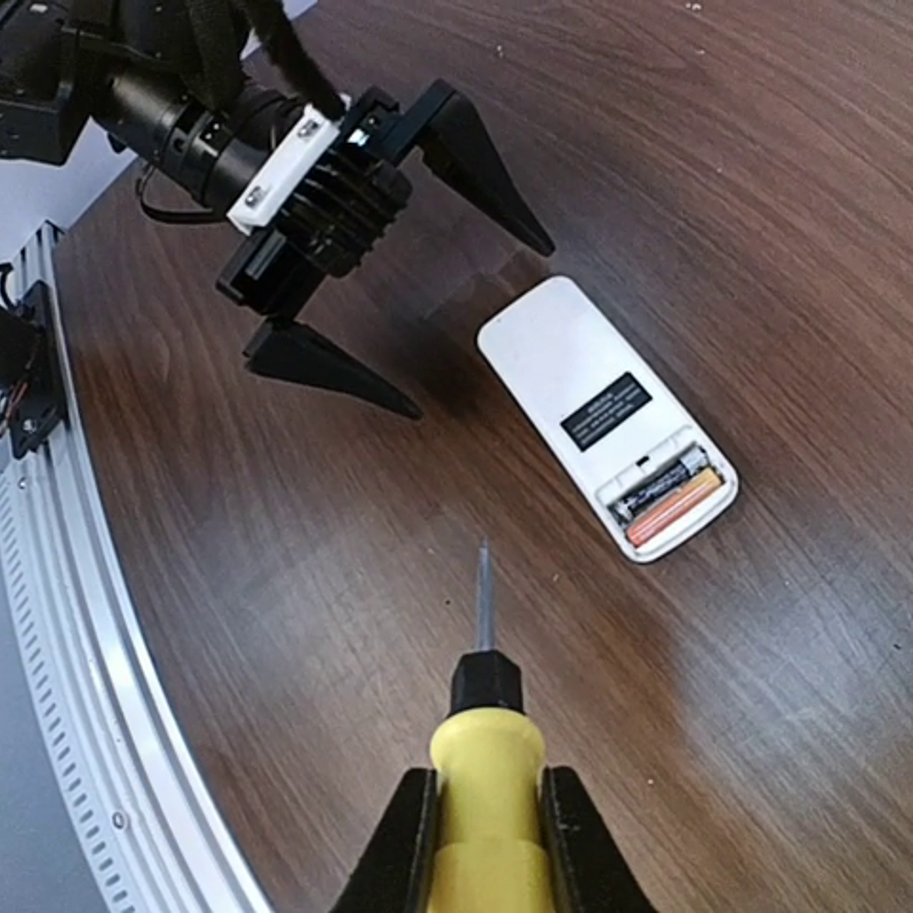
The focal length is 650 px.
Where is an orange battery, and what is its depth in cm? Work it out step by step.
Location: (666, 512)
Opposite edges: (628, 540), (718, 473)
Span in the image = √((718 - 628)² + (540 - 473)²) = 112 px
Real span ≈ 4.4 cm
Distance = focal length × real span / span in the image = 650 × 4.4 / 112 = 25.5 cm
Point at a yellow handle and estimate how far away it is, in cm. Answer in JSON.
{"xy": [489, 752], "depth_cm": 8.9}
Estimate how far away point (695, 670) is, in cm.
23.3
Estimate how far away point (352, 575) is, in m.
0.300
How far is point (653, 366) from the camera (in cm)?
28.1
